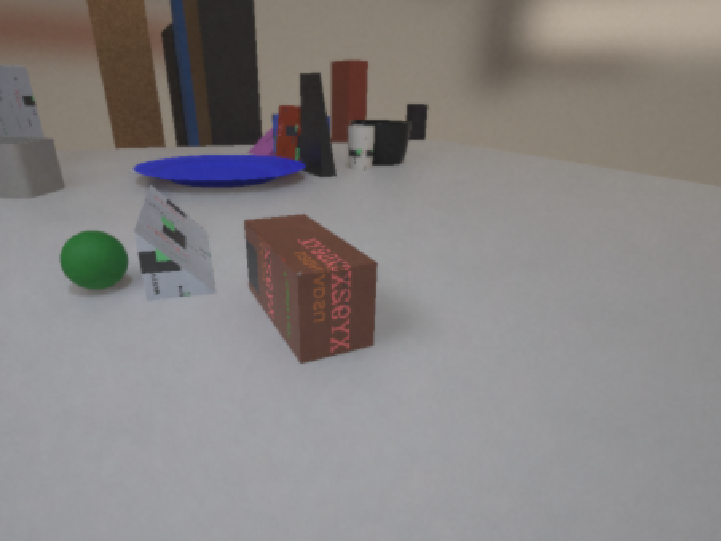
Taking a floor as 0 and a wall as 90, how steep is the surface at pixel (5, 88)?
90 deg
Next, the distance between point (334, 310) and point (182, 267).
13 cm
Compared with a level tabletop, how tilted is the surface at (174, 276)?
90 deg
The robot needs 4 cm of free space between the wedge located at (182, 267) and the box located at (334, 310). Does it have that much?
no
